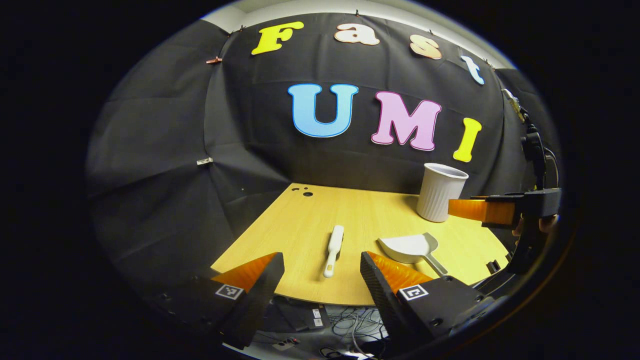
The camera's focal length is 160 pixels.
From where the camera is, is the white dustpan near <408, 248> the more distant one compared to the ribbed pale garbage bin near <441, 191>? no
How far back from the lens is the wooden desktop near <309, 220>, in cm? roughly 62.0 cm
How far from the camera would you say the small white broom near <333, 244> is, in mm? roughly 424 mm
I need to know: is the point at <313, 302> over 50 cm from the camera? no
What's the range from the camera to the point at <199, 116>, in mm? roughly 587 mm
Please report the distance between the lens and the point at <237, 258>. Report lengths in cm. roughly 39.2 cm
